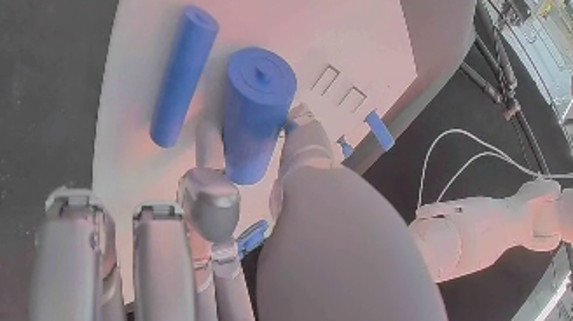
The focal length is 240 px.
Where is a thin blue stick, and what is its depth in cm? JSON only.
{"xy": [184, 74], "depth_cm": 8.4}
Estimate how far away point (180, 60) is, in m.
0.081
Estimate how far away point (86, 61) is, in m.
0.070
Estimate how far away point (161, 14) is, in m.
0.073
